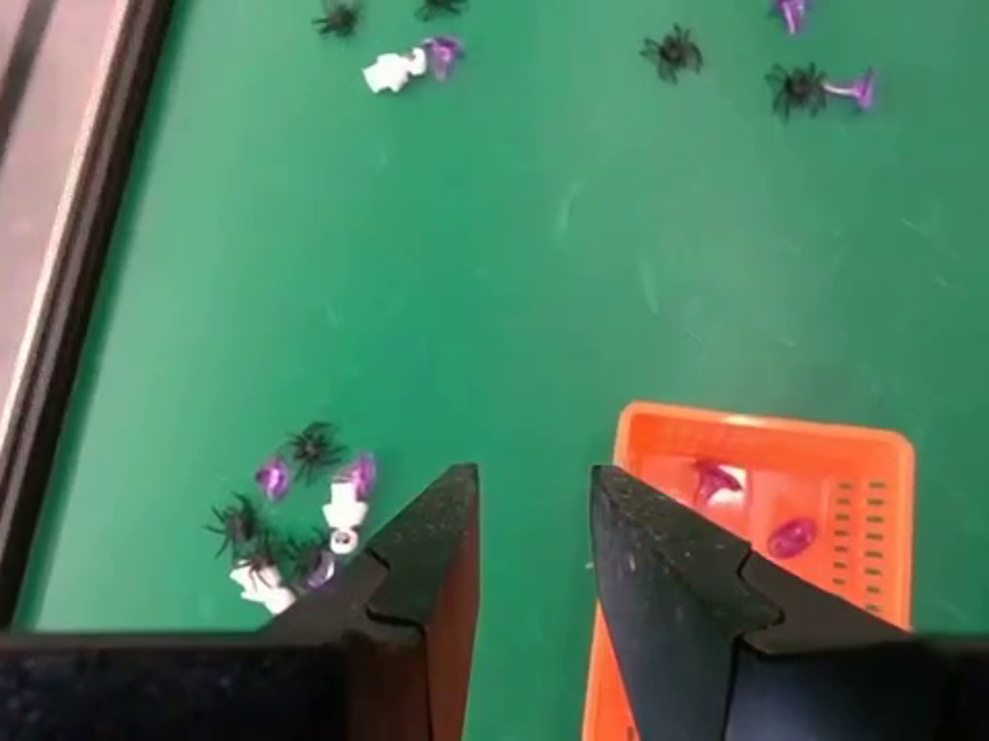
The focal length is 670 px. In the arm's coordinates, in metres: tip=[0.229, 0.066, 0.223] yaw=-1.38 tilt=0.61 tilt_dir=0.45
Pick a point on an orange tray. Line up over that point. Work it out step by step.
Orange tray: pixel (821, 472)
Spot straight below the gripper: (580, 524)
Offset right in the picture ≈ 0.110 m
Offset up in the picture ≈ 0.022 m
Picture right, in the arm's axes = (cos(yaw), sin(yaw)) = (cos(-1.38), sin(-1.38)) = (0.190, -0.982)
Picture up, in the arm's axes = (-sin(yaw), cos(yaw)) = (0.982, 0.190)
Move = offset right × picture right + offset up × picture up = 0.110 × (0.190, -0.982) + 0.022 × (0.982, 0.190) = (0.043, -0.104) m
Goal = tip + move = (0.229, 0.066) + (0.043, -0.104) = (0.272, -0.038) m
Length of the move = √(0.043² + (-0.104)²) = 0.113 m
Lined up before the move (within 0.02 m)? 0.113 ≥ 0.02, so no
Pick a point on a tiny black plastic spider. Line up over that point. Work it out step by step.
Tiny black plastic spider: pixel (672, 52)
Spot straight below the gripper: (580, 524)
Offset right in the picture ≈ 0.061 m
Offset up in the picture ≈ 0.254 m
Picture right, in the arm's axes = (cos(yaw), sin(yaw)) = (cos(-1.38), sin(-1.38)) = (0.190, -0.982)
Picture up, in the arm's axes = (-sin(yaw), cos(yaw)) = (0.982, 0.190)
Move = offset right × picture right + offset up × picture up = 0.061 × (0.190, -0.982) + 0.254 × (0.982, 0.190) = (0.261, -0.012) m
Goal = tip + move = (0.229, 0.066) + (0.261, -0.012) = (0.490, 0.054) m
Length of the move = √(0.261² + (-0.012)²) = 0.261 m
Lined up before the move (within 0.02 m)? 0.261 ≥ 0.02, so no
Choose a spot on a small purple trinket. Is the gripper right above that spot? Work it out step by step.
Small purple trinket: pixel (792, 536)
Spot straight below the gripper: (580, 524)
Offset right in the picture ≈ 0.097 m
Offset up in the picture ≈ -0.006 m
Picture right, in the arm's axes = (cos(yaw), sin(yaw)) = (cos(-1.38), sin(-1.38)) = (0.190, -0.982)
Picture up, in the arm's axes = (-sin(yaw), cos(yaw)) = (0.982, 0.190)
Move = offset right × picture right + offset up × picture up = 0.097 × (0.190, -0.982) + (-0.006) × (0.982, 0.190) = (0.013, -0.096) m
Goal = tip + move = (0.229, 0.066) + (0.013, -0.096) = (0.242, -0.030) m
Length of the move = √(0.013² + (-0.096)²) = 0.097 m
Lined up (within 0.02 m)? 0.097 ≥ 0.02, so no
